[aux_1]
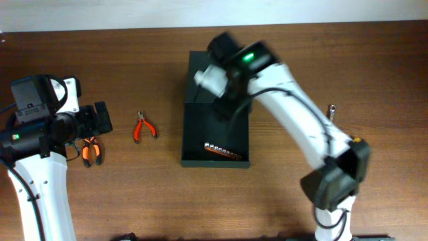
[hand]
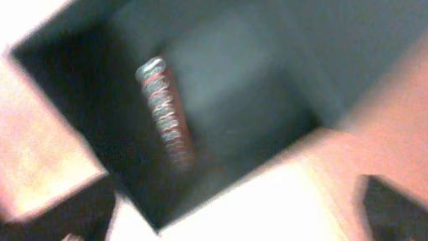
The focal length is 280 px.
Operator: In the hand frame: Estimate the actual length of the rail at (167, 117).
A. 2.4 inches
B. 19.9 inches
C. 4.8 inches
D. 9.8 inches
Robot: C. 4.8 inches
